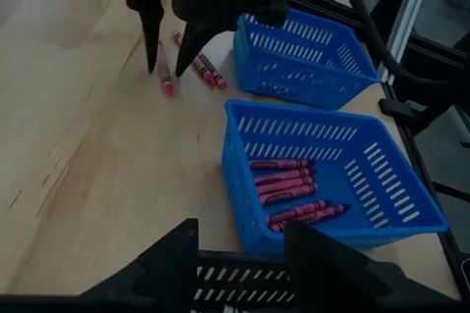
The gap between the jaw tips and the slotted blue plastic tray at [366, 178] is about 222 mm.
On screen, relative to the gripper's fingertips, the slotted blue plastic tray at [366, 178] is higher.
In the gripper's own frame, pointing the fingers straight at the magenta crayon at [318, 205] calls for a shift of 77 mm right and 57 mm down.
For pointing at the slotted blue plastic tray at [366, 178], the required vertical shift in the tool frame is down.
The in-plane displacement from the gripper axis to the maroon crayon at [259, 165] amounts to 28 mm right and 28 mm down.
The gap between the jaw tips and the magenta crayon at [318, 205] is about 178 mm.
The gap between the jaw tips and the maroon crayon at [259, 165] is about 173 mm.
